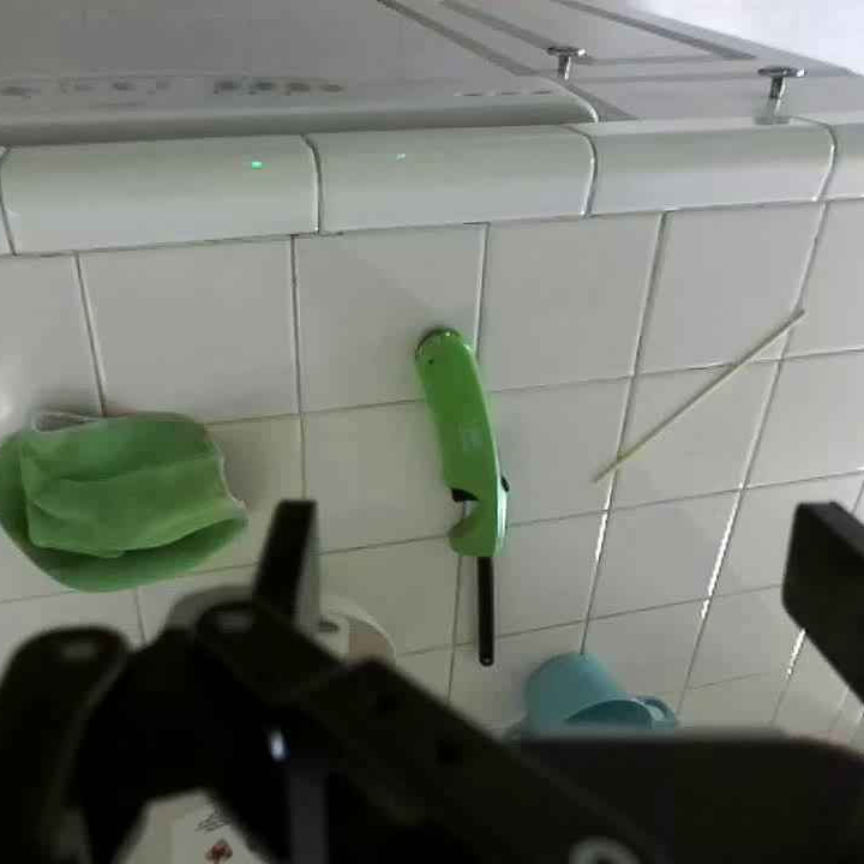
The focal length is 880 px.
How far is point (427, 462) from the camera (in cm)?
57.5
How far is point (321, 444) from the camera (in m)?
0.545
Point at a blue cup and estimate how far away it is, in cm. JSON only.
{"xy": [575, 697], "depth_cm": 68.0}
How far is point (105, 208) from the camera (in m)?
0.434
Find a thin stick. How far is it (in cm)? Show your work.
Position in the image: (799, 313)
Endpoints: (594, 480), (804, 311)
Span in pixels = √((804 - 594)² + (480 - 311)²) = 270 px
Actual span ≈ 17.9 cm
Distance = focal length × actual span / span in pixels = 880 × 17.9 / 270 = 58.3 cm
